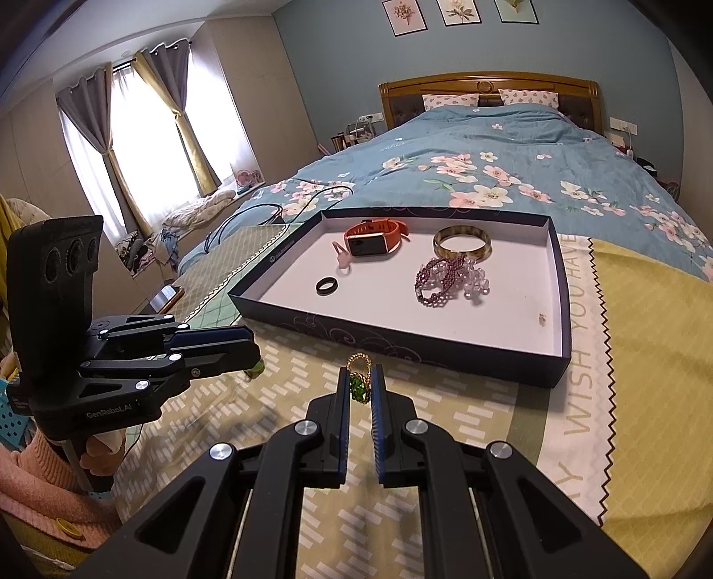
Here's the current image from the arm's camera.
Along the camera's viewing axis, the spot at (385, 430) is 3 inches out.
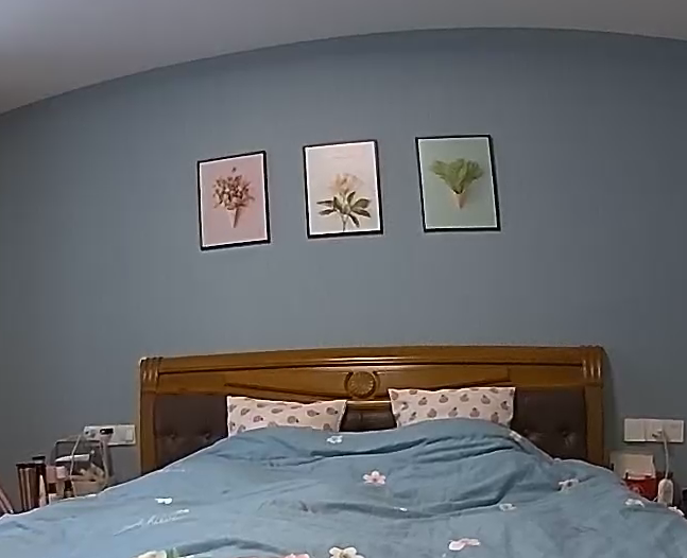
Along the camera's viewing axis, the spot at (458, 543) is 47 inches out.
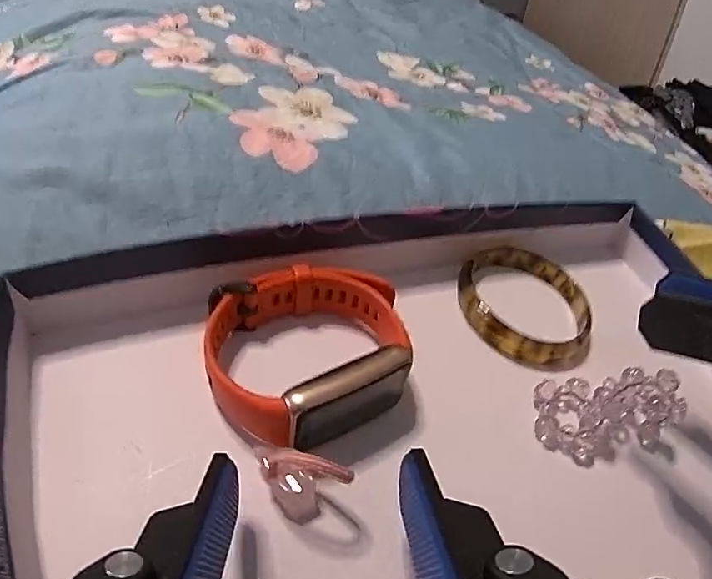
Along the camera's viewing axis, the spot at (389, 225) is 8 inches out.
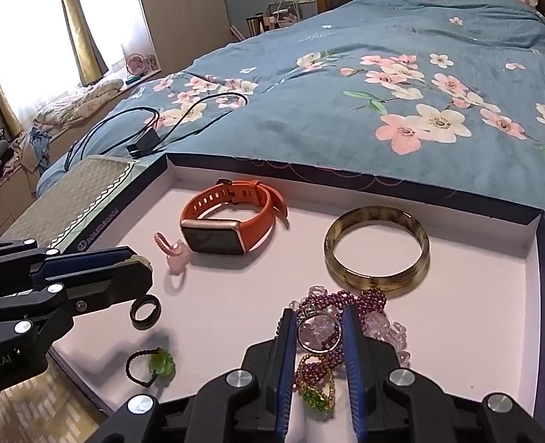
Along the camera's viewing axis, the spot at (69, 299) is 5 inches out.
